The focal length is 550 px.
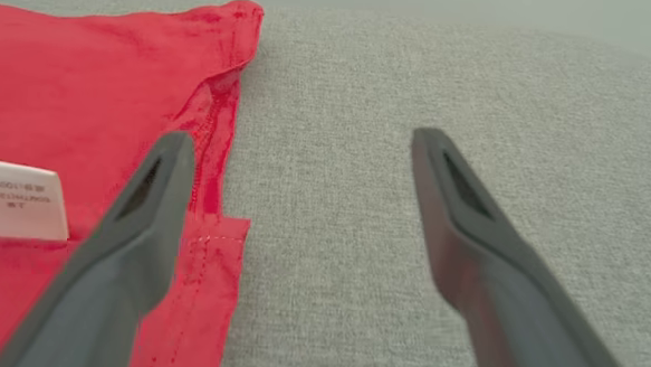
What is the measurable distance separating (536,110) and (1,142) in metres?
0.268

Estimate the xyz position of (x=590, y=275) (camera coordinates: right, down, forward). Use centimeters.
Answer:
(10.4, 3.5, 23.2)

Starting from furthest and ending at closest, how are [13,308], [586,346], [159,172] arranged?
[13,308]
[159,172]
[586,346]

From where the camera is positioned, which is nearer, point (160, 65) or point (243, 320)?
point (243, 320)

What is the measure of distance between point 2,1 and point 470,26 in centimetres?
31.6

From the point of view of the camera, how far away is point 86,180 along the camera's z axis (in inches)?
8.07

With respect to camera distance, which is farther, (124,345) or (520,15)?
(520,15)

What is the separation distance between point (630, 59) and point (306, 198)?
294mm

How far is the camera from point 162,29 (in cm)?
28.6

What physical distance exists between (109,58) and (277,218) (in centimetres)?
12.5

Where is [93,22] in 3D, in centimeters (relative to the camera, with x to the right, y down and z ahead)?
(-12.9, -8.8, 28.9)

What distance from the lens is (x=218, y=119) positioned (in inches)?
9.89

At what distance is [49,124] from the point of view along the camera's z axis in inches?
8.78

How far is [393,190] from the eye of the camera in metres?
0.243

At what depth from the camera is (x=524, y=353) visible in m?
0.071

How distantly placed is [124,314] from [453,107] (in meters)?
0.250

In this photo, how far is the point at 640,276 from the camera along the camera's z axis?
237 millimetres

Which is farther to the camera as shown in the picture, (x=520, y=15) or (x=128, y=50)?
(x=520, y=15)

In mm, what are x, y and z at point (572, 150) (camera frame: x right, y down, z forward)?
(125, -17, 290)

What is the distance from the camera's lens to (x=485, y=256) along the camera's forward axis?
8.3 centimetres

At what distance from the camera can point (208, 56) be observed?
10.89 inches

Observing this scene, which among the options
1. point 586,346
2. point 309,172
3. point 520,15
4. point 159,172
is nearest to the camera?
point 586,346

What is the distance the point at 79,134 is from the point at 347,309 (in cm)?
12.9
